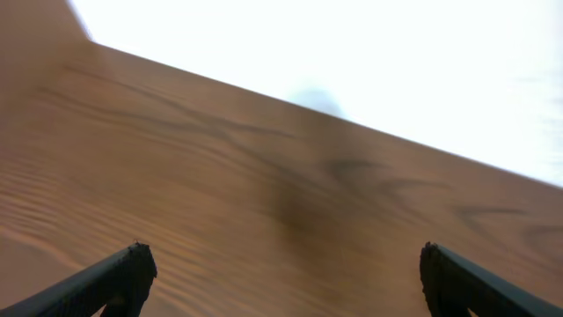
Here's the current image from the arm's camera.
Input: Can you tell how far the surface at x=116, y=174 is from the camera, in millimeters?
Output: 412 millimeters.
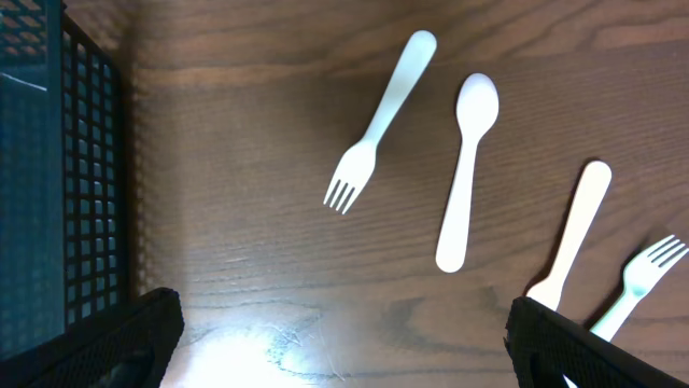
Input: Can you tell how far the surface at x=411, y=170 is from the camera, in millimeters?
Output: 275 millimeters.
